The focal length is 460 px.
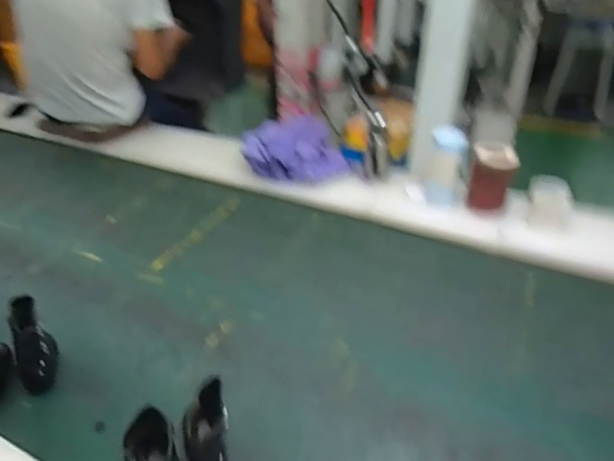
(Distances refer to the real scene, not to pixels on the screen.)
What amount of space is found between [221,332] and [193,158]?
72.4 centimetres

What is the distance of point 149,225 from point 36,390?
53.2cm

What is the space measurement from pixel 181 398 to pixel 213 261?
1.147 feet

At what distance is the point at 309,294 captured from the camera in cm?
101.0

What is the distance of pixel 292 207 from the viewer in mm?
1331

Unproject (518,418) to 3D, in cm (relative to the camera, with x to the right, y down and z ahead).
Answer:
(34.6, 30.7, 75.3)

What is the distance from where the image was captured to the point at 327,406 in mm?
766

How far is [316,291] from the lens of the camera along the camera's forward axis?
3.343 feet

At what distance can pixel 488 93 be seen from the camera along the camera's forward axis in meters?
2.289

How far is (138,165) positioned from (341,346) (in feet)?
2.938

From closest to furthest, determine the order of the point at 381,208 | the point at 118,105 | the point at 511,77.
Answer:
the point at 381,208
the point at 118,105
the point at 511,77

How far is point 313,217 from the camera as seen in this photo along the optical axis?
51.12 inches

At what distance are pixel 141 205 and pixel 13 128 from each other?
758mm

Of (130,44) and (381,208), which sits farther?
(130,44)

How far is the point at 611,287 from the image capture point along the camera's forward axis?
1.060m

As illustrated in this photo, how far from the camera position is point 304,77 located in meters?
1.503

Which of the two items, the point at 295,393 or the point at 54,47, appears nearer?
the point at 295,393

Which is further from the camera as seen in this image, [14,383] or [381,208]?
[381,208]

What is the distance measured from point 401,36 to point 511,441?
125.7 centimetres

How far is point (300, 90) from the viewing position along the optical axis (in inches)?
59.64

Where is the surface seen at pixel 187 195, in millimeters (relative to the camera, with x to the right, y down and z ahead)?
(-349, -102, 1341)

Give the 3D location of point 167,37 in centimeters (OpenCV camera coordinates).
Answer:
(-49.3, -67.9, 162.2)

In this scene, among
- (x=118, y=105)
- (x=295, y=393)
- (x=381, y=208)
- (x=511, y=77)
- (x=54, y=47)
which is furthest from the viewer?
(x=511, y=77)
